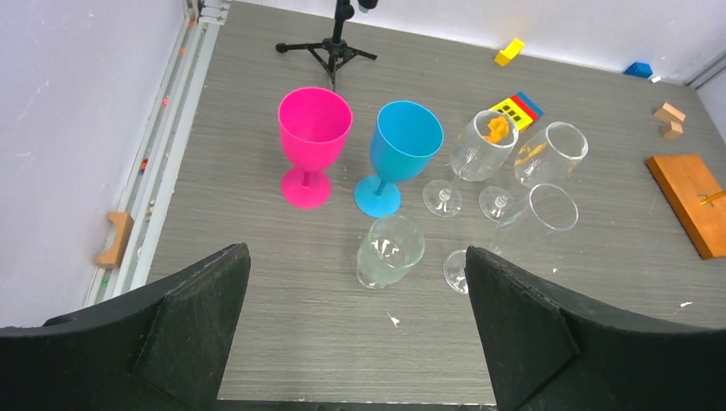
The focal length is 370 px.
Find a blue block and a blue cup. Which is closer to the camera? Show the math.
Blue block: pixel (639, 70), depth: about 87.5 cm
Blue cup: pixel (407, 141), depth: about 50.0 cm
Comparison: 50.0 < 87.5
Closer to the camera: blue cup
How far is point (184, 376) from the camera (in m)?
0.096
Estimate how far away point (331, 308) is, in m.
0.488
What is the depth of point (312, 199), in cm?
55.2
